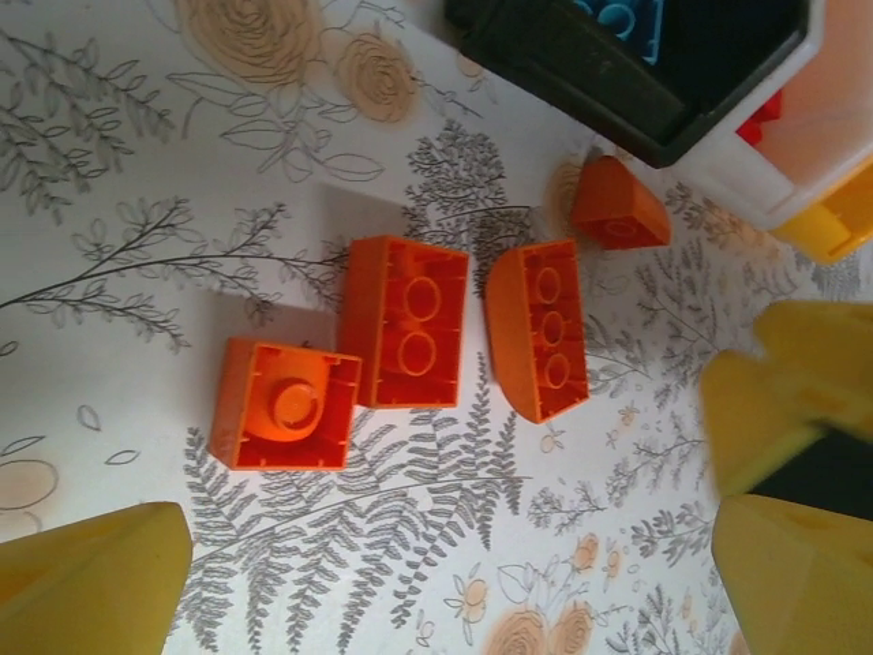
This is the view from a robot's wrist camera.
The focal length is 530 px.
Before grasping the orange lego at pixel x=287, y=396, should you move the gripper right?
No.

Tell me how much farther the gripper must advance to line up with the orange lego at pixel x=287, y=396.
1.8 in.

